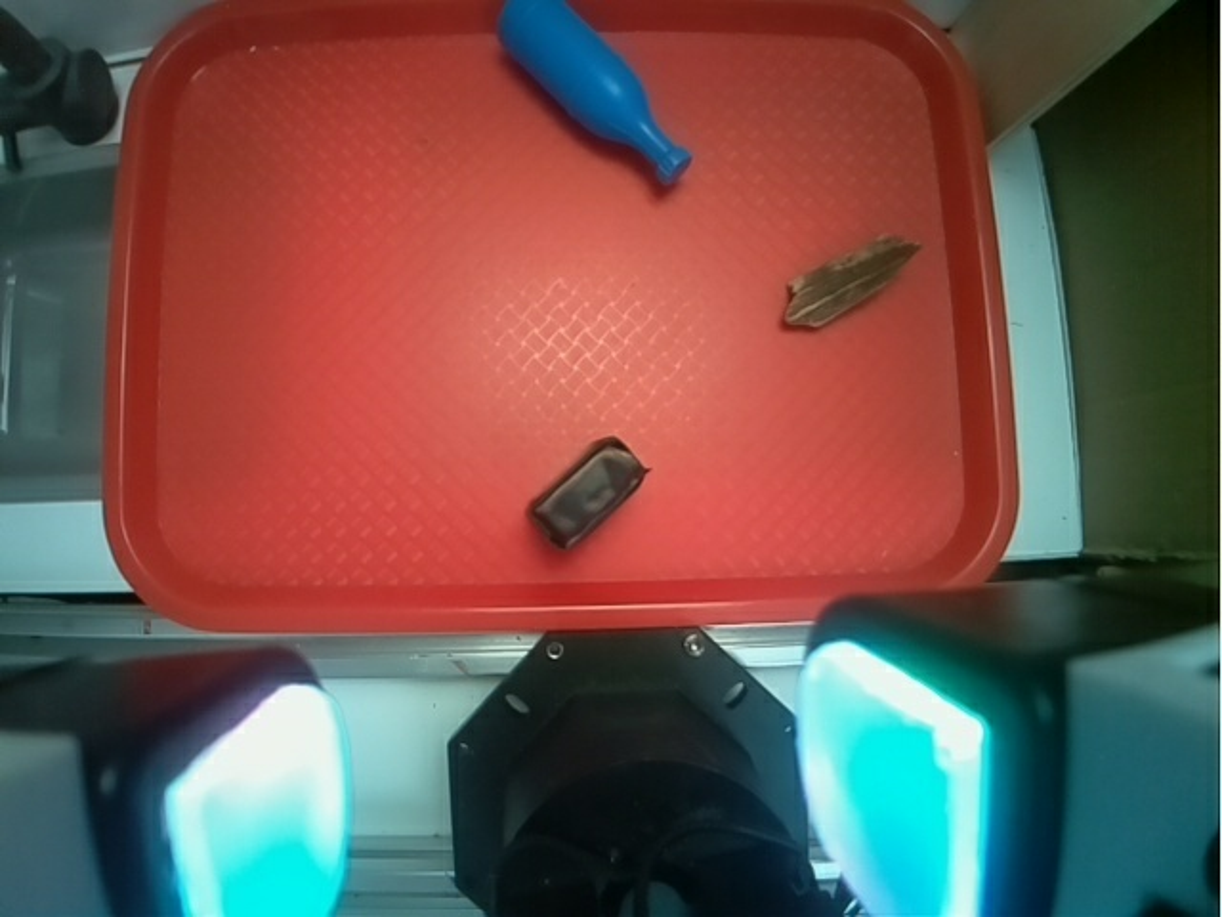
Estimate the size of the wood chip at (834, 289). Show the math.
Physical span ≈ 7.0 cm
Edge pixels: (783, 315), (918, 248)
Span in the image = √((918 − 783)² + (315 − 248)²) = 151 px
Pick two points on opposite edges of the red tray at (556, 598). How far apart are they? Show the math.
Physical span ≈ 40.4 cm
Edge pixels: (109, 317), (1005, 317)
Span in the image = 1005 − 109 = 896 px
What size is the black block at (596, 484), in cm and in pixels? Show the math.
Physical span ≈ 4.5 cm
Edge pixels: (544, 534), (630, 453)
Span in the image = √((630 − 544)² + (534 − 453)²) = 118 px
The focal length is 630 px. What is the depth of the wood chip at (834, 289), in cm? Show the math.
Depth = focal length × physical span / span in the image = 630 × 7.0 / 151 = 29.2 cm
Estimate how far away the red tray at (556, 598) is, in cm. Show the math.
Depth = focal length × physical span / span in the image = 630 × 40.4 / 896 = 28.4 cm
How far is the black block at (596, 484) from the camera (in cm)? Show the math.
Depth = focal length × physical span / span in the image = 630 × 4.5 / 118 = 24.0 cm
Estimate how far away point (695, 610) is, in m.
0.27
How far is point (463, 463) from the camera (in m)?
0.28
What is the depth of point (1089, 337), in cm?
28.6
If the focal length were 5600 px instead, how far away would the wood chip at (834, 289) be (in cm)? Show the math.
Depth = focal length × physical span / span in the image = 5600 × 7.0 / 151 = 259.6 cm
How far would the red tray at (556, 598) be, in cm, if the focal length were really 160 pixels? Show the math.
Depth = focal length × physical span / span in the image = 160 × 40.4 / 896 = 7.2 cm
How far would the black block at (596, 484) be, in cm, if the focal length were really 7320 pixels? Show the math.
Depth = focal length × physical span / span in the image = 7320 × 4.5 / 118 = 279.2 cm
